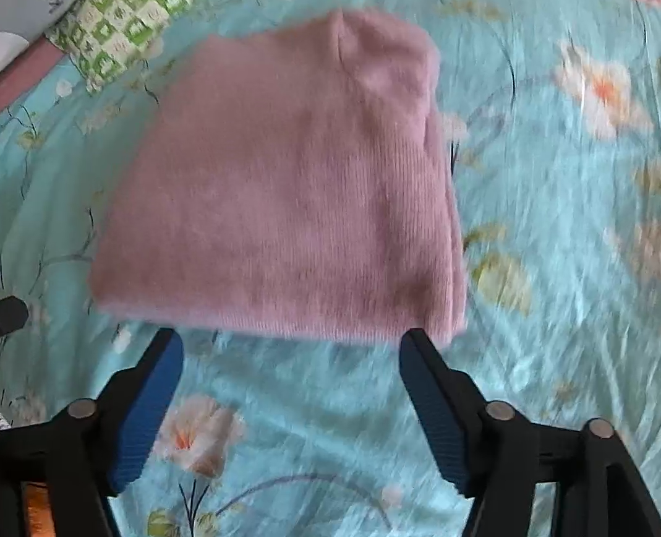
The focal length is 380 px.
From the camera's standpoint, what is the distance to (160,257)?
189 millimetres

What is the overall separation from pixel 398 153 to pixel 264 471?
0.17 meters

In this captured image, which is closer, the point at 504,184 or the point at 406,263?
the point at 406,263

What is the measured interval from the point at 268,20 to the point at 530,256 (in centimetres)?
36.1

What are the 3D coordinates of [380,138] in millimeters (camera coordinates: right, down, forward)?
(26, -64, 179)

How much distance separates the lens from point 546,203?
0.21 meters

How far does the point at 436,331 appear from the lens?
15.7 centimetres

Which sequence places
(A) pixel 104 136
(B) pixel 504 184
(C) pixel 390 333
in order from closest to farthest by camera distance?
(C) pixel 390 333 < (B) pixel 504 184 < (A) pixel 104 136

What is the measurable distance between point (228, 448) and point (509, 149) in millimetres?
255

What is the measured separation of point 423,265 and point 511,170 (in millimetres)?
120

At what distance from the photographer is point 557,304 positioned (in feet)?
0.62

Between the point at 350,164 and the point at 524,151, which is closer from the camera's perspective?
the point at 350,164

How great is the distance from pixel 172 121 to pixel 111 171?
0.403ft

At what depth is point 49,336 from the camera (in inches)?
8.59

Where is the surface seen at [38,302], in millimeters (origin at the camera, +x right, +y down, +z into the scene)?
(-226, 33, 233)

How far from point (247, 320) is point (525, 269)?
0.16 metres

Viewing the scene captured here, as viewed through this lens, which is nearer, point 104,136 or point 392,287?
point 392,287

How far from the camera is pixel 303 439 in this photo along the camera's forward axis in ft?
0.57

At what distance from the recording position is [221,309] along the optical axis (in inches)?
7.21

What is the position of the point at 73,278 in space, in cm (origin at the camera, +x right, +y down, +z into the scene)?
(-19.1, 1.1, 23.8)

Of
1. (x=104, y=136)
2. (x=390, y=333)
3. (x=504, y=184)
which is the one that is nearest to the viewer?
(x=390, y=333)

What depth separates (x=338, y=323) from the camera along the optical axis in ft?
0.57

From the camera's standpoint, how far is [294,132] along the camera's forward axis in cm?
19.9
